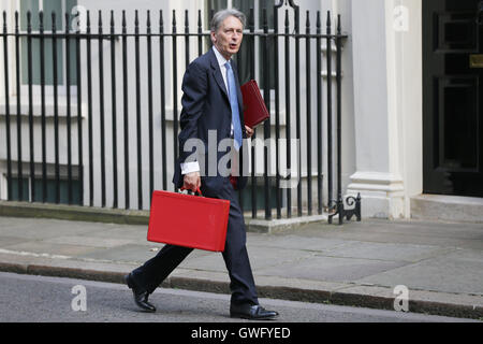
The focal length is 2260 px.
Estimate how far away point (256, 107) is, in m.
14.953
